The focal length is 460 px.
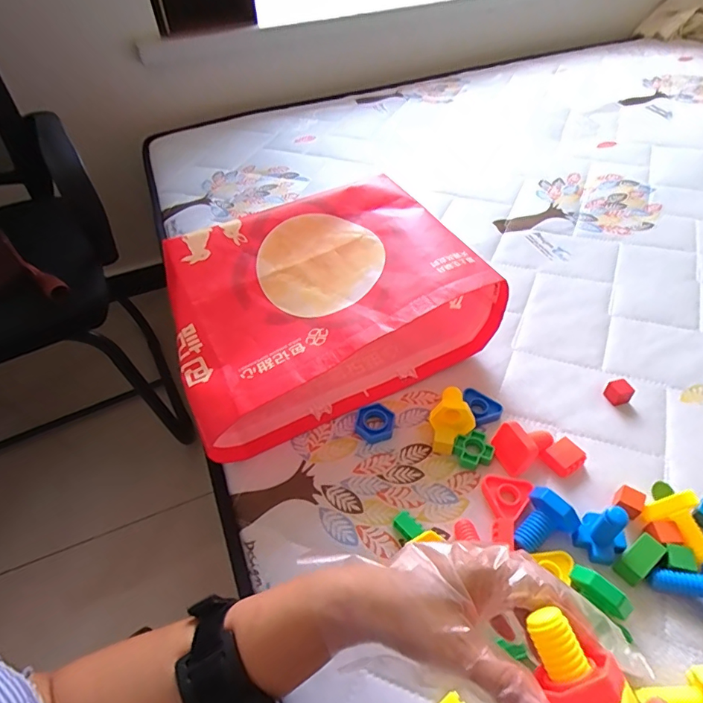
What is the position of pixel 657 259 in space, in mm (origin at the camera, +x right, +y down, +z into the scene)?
(440, -132, 666)

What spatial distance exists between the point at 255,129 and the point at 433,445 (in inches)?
32.16

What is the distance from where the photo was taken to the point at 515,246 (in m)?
0.715

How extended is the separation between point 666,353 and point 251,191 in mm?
681

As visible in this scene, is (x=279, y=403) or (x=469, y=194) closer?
(x=279, y=403)

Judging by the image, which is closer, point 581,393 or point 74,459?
point 581,393

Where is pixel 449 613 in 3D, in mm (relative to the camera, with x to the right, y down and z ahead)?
(51, 136, 242)

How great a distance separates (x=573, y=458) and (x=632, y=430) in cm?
8.8

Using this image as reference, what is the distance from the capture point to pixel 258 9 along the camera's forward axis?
97.2 cm

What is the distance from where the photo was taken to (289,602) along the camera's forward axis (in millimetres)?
269

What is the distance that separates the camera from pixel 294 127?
98.2 cm

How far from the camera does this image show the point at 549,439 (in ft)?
1.541

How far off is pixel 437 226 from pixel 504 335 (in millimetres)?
165

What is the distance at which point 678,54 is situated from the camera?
1.150 metres

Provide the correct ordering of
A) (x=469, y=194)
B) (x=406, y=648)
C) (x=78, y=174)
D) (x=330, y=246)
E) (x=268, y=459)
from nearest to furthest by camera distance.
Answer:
(x=406, y=648) → (x=268, y=459) → (x=330, y=246) → (x=78, y=174) → (x=469, y=194)

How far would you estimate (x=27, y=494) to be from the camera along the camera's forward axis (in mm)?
898

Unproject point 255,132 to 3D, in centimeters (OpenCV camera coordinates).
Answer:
(-20.2, -46.2, 97.8)

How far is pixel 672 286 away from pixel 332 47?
859 mm

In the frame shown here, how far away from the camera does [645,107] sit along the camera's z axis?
3.234 ft

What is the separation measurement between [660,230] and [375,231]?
18.69 inches

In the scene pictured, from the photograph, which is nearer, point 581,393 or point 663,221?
point 581,393

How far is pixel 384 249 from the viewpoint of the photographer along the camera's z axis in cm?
52.6

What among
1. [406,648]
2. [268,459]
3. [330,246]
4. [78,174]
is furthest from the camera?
[78,174]
